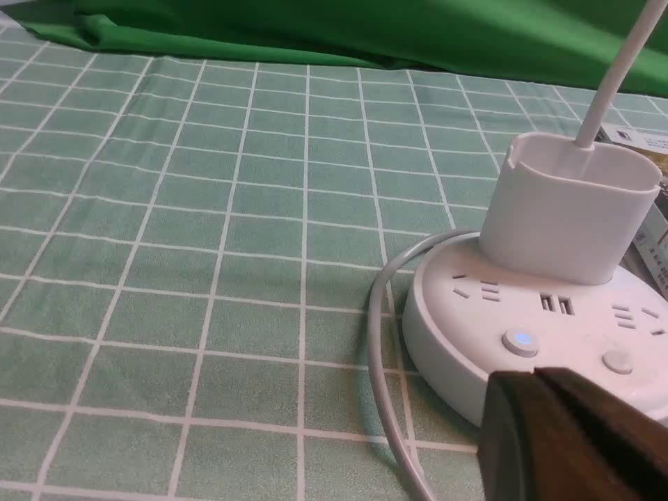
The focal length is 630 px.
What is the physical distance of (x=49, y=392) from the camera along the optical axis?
0.264 metres

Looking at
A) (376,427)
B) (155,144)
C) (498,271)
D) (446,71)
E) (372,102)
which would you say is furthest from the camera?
(446,71)

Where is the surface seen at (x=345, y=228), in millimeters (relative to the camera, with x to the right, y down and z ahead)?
(7, -14, 390)

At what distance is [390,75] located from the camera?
603mm

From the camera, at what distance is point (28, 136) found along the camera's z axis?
0.431 m

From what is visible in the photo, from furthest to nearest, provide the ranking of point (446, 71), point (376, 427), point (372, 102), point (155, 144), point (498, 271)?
point (446, 71)
point (372, 102)
point (155, 144)
point (498, 271)
point (376, 427)

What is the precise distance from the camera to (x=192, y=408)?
10.51 inches

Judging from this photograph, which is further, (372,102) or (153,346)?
(372,102)

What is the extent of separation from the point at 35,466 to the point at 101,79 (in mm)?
371

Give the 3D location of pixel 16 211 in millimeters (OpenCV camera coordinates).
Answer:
(-187, -23, 360)

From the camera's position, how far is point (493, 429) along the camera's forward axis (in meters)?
0.111

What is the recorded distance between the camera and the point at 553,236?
1.007 ft

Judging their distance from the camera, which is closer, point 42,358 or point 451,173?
point 42,358

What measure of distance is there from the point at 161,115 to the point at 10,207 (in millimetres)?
154

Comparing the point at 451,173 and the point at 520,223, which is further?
the point at 451,173

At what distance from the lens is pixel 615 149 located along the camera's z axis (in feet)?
1.045

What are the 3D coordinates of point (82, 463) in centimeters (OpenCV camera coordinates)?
(-9.8, 8.3, 24.0)

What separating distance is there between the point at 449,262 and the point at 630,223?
8.3cm

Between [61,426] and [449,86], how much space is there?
18.41 inches

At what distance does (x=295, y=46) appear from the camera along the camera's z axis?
615 millimetres

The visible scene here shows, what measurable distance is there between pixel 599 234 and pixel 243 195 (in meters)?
0.211

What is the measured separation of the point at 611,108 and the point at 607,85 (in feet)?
1.130

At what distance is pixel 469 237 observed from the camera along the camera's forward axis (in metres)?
0.345
